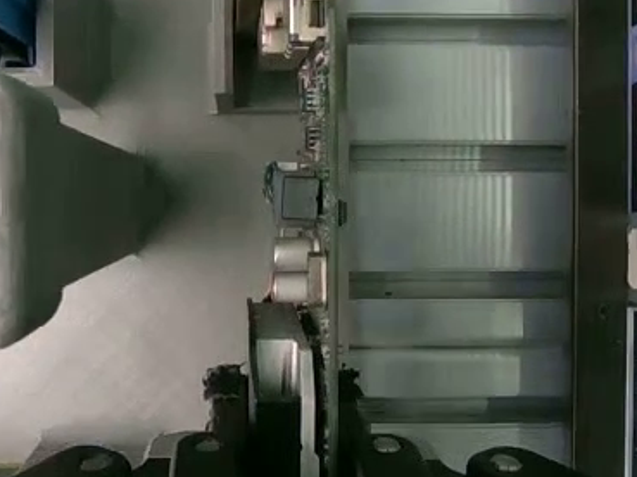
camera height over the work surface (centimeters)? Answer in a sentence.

It's 21.0 cm up.

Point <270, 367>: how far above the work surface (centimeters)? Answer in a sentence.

Its height is 8.2 cm.

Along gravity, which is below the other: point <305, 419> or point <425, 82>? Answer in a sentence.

It's point <425, 82>.

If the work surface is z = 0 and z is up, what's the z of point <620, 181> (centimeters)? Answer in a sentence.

Its height is 1.8 cm.

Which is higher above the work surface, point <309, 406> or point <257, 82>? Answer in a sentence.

Point <309, 406> is higher.

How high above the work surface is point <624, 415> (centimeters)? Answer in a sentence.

Its height is 1.9 cm.

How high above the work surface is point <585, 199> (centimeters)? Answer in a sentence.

It's 1.8 cm up.

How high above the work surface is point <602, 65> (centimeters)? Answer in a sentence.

It's 1.8 cm up.

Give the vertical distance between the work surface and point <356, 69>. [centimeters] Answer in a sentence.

Its height is 0.0 cm.

